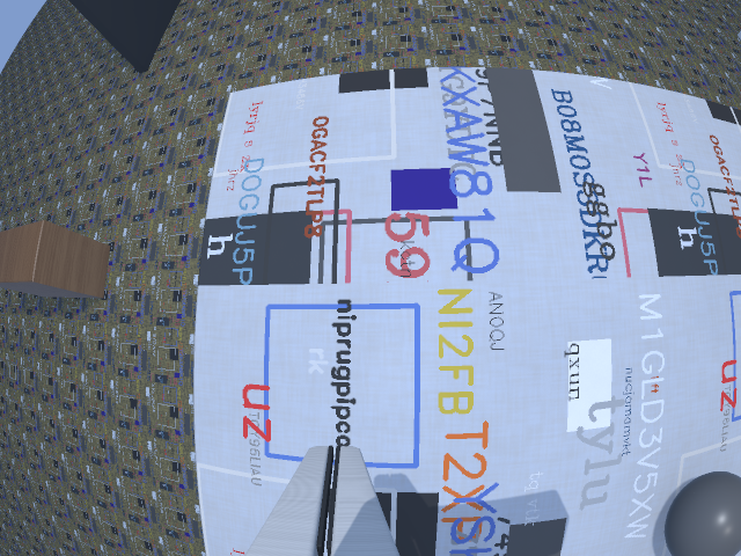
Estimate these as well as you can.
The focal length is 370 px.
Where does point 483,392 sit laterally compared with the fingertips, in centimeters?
right: 6.7 centimeters
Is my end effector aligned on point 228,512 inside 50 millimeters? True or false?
false
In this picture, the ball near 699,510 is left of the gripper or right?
right
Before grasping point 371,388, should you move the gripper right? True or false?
true
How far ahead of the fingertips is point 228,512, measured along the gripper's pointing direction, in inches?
1.9 inches
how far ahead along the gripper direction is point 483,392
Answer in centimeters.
5.8 centimeters
